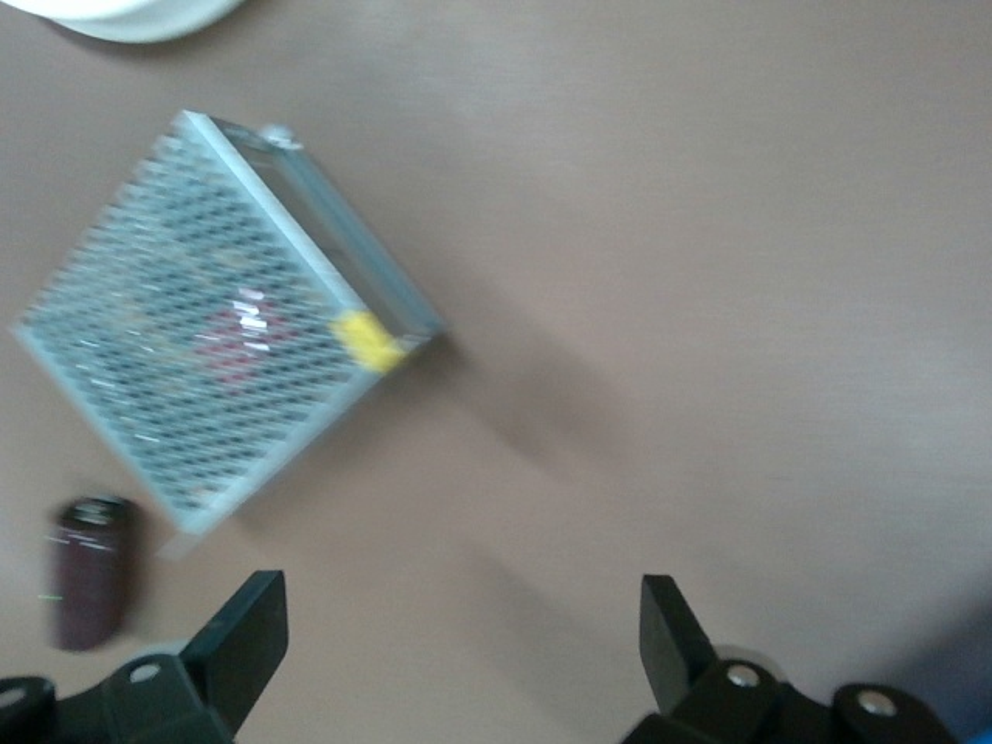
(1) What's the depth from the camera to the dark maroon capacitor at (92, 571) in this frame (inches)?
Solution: Relative to the camera, the dark maroon capacitor at (92, 571) sits at a depth of 9.9 in.
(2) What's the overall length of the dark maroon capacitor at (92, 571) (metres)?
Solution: The estimated length of the dark maroon capacitor at (92, 571) is 0.065 m.
